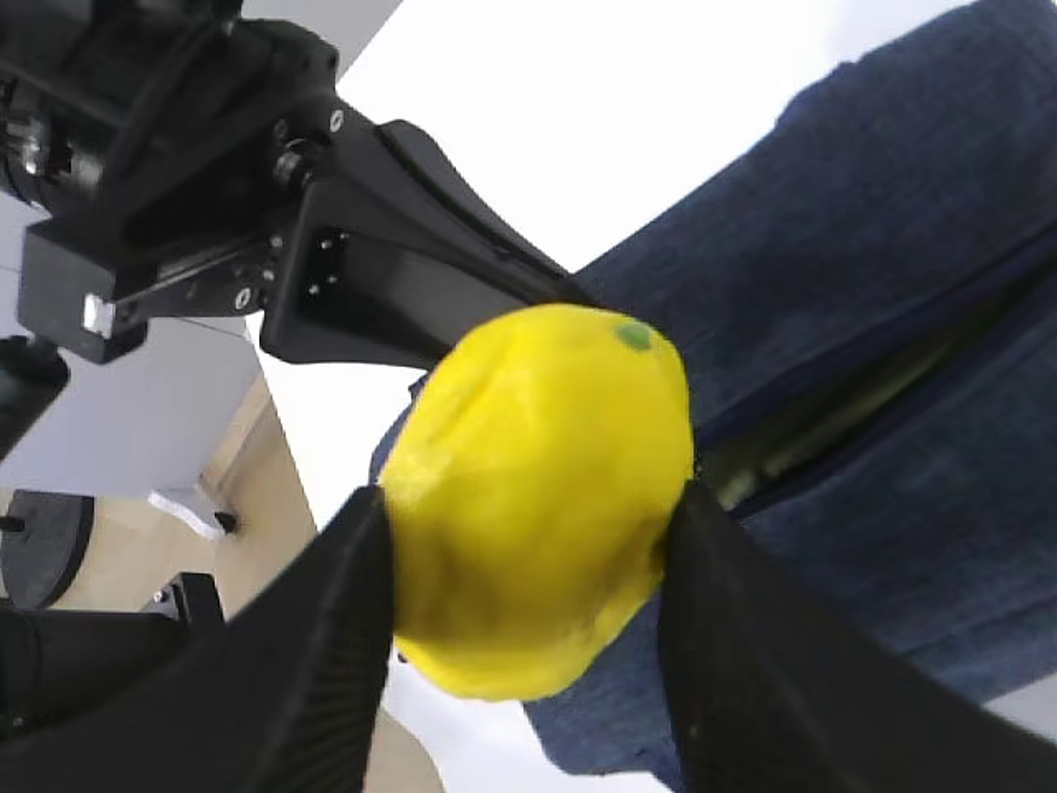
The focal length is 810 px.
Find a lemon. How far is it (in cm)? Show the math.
Position in the image: (537, 471)
Edges: (472, 696), (584, 307)
Size in pixels = √((584 - 472)² + (696 - 307)²) = 405 px
Real size ≈ 6.0 cm
Distance from the camera = focal length × real size / size in pixels = 810 × 6.0 / 405 = 12.0 cm
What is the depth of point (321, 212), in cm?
18.4
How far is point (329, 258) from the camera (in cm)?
19.4
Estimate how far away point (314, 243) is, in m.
0.189
